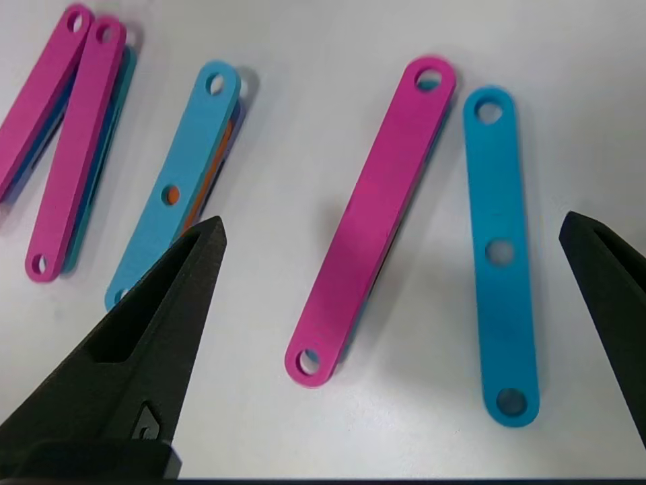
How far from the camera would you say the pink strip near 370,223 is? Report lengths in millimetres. around 158 millimetres
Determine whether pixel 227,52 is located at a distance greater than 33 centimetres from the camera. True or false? false
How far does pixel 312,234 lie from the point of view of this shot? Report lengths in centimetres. around 17.8 centimetres
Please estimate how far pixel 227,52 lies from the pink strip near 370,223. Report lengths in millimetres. around 107 millimetres
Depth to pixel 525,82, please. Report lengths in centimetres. around 15.3 centimetres
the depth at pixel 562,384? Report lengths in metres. around 0.140 metres
